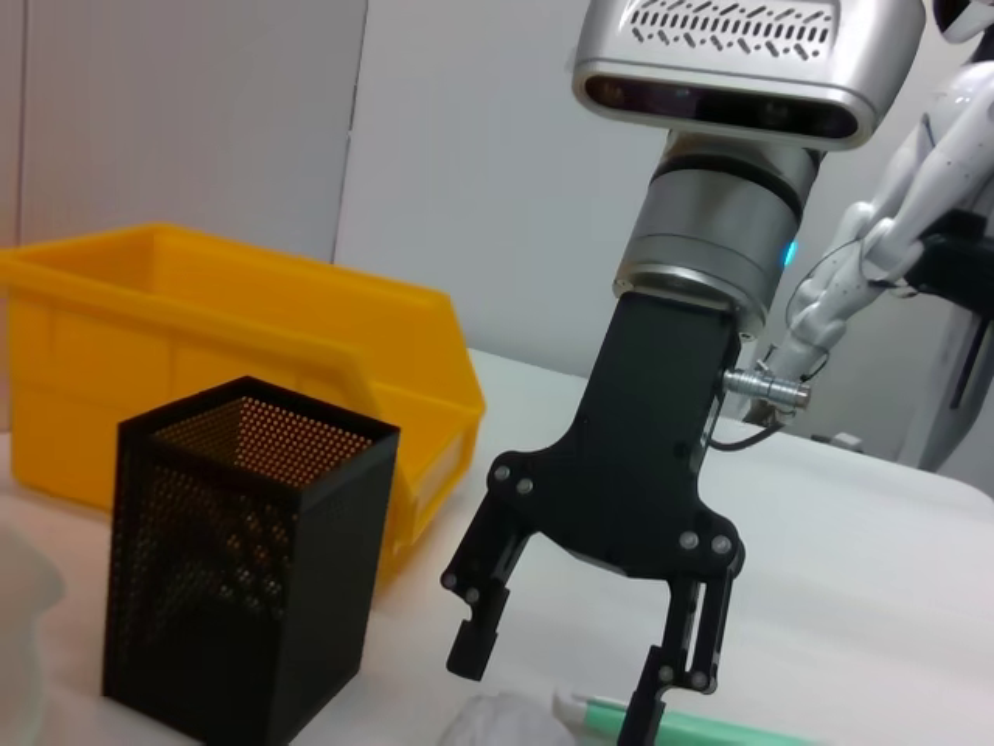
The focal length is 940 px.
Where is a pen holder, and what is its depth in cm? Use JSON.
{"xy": [232, 577], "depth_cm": 31.6}
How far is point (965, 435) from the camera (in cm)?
205.9
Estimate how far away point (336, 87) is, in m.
0.825
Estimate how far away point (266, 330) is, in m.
0.410
